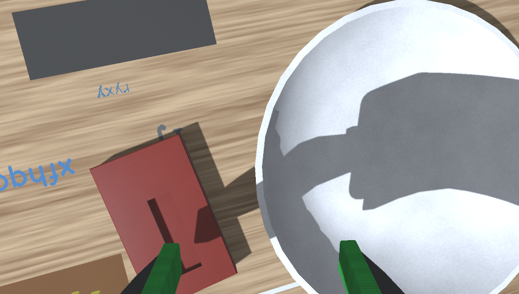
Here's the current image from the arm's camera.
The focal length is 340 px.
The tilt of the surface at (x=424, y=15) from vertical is 30°.
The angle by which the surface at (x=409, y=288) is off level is 45°.
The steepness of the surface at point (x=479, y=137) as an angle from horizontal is 35°.
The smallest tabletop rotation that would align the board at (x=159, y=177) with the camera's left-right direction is 68°.
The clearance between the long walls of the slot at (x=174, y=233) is 1 cm.
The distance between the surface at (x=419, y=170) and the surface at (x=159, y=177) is 14 cm.
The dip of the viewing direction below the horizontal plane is 81°.
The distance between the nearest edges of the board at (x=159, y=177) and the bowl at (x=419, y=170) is 3 cm.
